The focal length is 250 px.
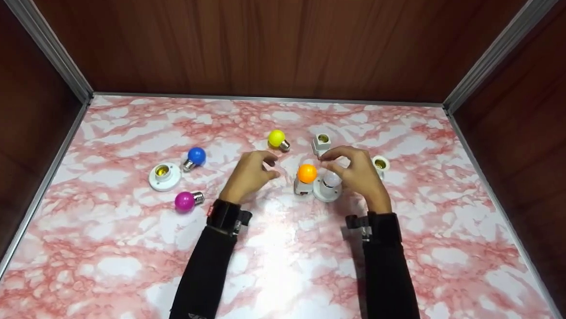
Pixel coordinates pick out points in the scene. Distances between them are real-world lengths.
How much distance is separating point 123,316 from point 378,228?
498 millimetres

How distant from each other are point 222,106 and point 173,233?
395 millimetres

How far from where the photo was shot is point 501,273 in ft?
1.880

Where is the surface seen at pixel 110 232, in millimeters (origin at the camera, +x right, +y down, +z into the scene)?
(-372, 156, 536)

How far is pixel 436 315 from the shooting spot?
51.3cm

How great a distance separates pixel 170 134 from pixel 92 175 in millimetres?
208

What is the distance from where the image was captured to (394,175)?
692 millimetres

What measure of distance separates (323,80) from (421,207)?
46.0 cm

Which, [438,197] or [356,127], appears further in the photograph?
[356,127]

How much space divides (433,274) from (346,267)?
0.193 metres

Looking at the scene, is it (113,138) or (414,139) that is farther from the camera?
(414,139)

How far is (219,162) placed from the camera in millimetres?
662

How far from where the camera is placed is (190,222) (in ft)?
1.854

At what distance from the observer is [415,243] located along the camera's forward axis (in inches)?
23.29

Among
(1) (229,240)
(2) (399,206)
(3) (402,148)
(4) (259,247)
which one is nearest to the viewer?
(1) (229,240)

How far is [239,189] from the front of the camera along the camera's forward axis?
1.593ft

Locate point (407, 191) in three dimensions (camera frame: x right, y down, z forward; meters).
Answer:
(0.323, 0.084, 0.669)

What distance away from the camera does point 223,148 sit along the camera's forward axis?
689mm

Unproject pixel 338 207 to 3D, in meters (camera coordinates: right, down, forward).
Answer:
(0.136, 0.118, 0.625)

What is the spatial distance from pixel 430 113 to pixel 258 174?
65.1 cm

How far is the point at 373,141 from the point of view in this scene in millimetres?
754

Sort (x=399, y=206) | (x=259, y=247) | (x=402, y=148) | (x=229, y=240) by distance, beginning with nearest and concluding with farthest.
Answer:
(x=229, y=240)
(x=259, y=247)
(x=399, y=206)
(x=402, y=148)

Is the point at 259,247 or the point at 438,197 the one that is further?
the point at 438,197
